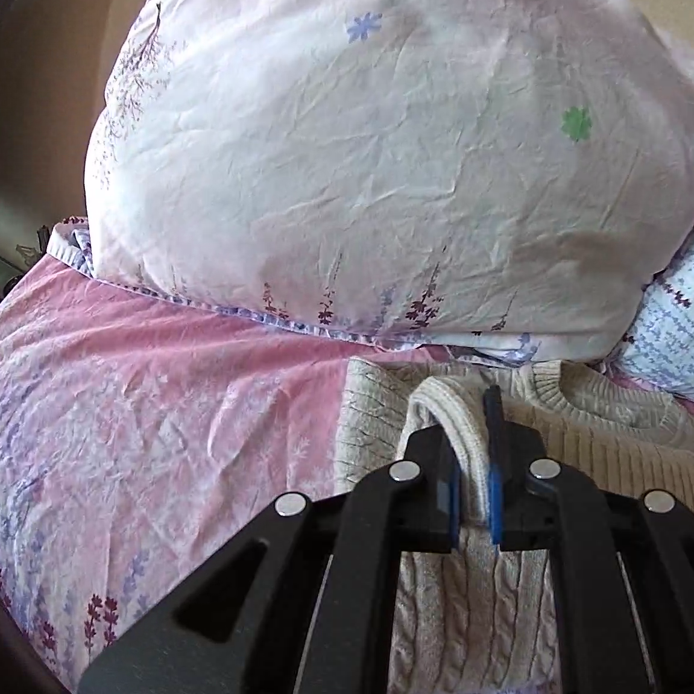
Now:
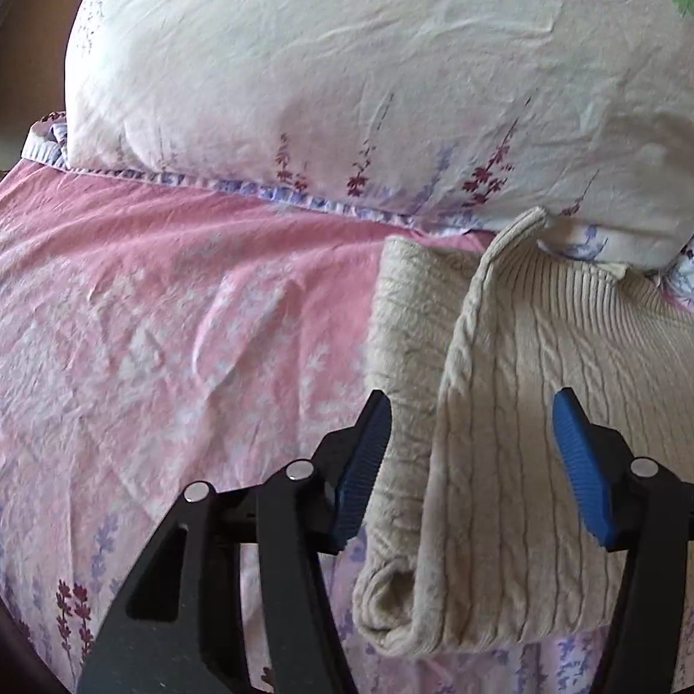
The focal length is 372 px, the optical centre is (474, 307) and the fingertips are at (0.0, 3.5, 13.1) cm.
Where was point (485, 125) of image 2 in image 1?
[414, 270]
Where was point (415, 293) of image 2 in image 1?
[369, 402]
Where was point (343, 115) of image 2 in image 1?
[307, 269]
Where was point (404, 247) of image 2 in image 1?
[361, 366]
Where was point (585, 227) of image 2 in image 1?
[518, 335]
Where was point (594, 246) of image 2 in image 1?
[529, 349]
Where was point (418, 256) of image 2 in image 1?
[371, 373]
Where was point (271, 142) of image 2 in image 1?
[258, 287]
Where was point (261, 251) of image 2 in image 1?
[257, 366]
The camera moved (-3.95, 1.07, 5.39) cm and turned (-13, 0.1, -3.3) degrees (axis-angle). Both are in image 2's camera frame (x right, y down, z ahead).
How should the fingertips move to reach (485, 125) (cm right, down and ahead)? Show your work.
In image 1: (414, 270)
Lens distortion: noticeable, but triangulation still works here
Corrected for the turn = (414, 270) rotated by (13, -0.1, 3.3) degrees = (415, 178)
Shift in x = 415 - 485 = -70 px
Pixels from centre = 415 - 474 = -59 px
Depth = (focal length * move right - pixels from centre * move ahead) / shift = (372 * (-3.95) - (-59) * 5.39) / (-70) = (-1469.4 - (-318.01)) / (-70) = -1151.39 / (-70) = 16.4 cm
Right of the camera ~ 0.5 cm
Down from the camera ~ -8.8 cm
From the fingertips = (right, down, depth) - fingertips = (0.5, -8.8, 16.4) - (0.0, 3.5, 13.1) = (0.5, -12.3, 3.3) cm
Would closing now pinch that exact spot? no
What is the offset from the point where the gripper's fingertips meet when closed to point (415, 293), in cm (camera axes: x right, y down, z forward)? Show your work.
In image 1: (369, 402)
Lens distortion: too large to triangulate
Depth by eye ~ 17.2 cm
Right of the camera = (x - centre x) * depth / focal length = (415 - 474) * 17.2 / 372 = -2.7 cm
Down from the camera = (y - centre y) * depth / focal length = (293 - 307) * 17.2 / 372 = -0.6 cm
From the fingertips = (right, down, depth) - fingertips = (-2.7, -0.6, 17.2) - (0.0, 3.5, 13.1) = (-2.7, -4.1, 4.1) cm
Would closing now pinch that exact spot? no
